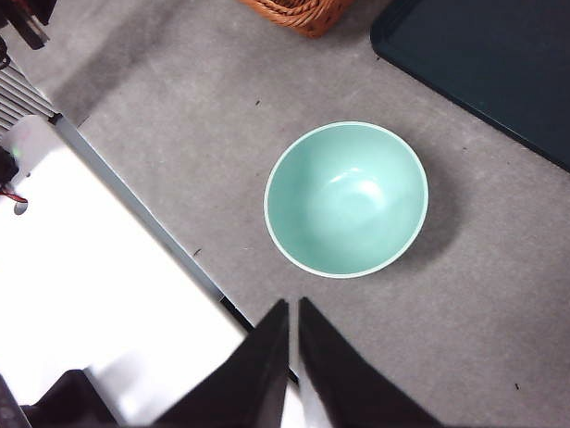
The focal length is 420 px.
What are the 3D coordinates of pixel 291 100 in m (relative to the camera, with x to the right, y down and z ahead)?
(0.006, -0.110, 0.404)

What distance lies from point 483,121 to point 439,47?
0.266 feet

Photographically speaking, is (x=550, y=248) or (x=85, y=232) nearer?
(x=550, y=248)

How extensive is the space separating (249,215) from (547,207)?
0.240 metres

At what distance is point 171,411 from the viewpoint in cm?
7.1

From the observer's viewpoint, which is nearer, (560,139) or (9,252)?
(560,139)

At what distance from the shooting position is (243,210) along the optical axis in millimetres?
386

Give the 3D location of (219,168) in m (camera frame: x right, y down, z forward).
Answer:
(-0.063, -0.045, 0.407)

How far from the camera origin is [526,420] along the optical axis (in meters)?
0.276

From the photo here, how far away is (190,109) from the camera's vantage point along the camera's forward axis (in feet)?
1.436

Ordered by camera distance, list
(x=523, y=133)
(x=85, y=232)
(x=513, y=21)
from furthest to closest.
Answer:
(x=85, y=232), (x=513, y=21), (x=523, y=133)

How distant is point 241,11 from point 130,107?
6.27 inches

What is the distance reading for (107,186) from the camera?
0.445 meters

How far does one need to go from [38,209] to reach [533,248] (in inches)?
18.75

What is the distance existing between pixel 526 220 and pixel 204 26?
377 millimetres

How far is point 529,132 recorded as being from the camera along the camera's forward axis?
0.324 meters

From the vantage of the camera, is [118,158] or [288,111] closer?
[288,111]

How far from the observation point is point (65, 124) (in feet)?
1.623

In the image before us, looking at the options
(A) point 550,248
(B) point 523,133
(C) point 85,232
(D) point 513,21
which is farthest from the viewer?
(C) point 85,232

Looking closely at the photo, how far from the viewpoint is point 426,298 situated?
1.041 feet

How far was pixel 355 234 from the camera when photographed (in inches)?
13.36

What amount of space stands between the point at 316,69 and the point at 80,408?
371 mm

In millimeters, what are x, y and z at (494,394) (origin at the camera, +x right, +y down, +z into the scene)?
(144, 124, 286)
